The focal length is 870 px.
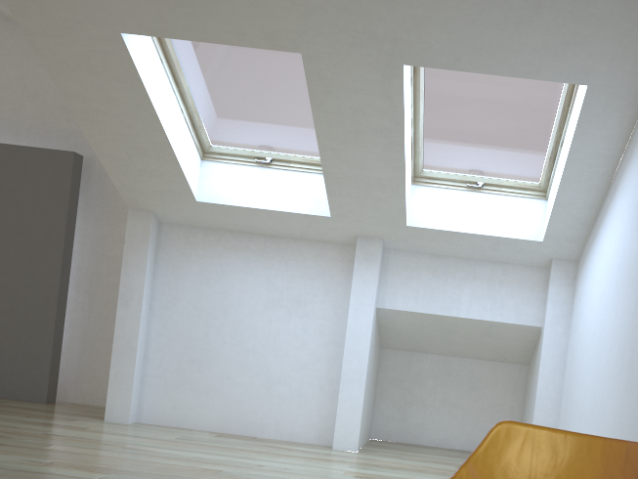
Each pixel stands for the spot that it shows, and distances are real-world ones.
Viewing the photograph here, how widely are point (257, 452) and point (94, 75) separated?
2722mm

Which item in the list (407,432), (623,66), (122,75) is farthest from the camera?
(407,432)

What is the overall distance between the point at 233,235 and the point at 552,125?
2776 mm

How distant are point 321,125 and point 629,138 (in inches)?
76.6

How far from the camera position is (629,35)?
453 cm

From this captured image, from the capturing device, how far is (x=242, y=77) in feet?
20.2

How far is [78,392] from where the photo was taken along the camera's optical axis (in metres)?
8.24

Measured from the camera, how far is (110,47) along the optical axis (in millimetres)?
5513

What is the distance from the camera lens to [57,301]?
8.04 meters

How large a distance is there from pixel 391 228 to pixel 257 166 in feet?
3.72

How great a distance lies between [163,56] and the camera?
6039mm

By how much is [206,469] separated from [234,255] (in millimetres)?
2367

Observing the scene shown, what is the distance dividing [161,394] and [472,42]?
3.99 m

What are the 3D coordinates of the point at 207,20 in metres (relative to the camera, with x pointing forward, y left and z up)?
(5.12, 0.60, 1.19)

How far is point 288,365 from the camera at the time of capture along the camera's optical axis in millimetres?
7121

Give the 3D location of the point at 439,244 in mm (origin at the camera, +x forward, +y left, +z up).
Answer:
(6888, -950, -37)

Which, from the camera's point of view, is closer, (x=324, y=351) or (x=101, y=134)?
(x=101, y=134)

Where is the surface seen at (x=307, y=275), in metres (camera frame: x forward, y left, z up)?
(7.19, 0.09, -0.29)

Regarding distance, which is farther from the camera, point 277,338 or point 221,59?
point 277,338

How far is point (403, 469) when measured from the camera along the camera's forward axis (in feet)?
20.0

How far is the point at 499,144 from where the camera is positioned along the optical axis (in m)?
6.23

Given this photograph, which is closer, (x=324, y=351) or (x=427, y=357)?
(x=324, y=351)

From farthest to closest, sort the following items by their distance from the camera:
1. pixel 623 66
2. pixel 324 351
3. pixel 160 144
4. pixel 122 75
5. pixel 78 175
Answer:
pixel 78 175 > pixel 324 351 > pixel 160 144 > pixel 122 75 > pixel 623 66
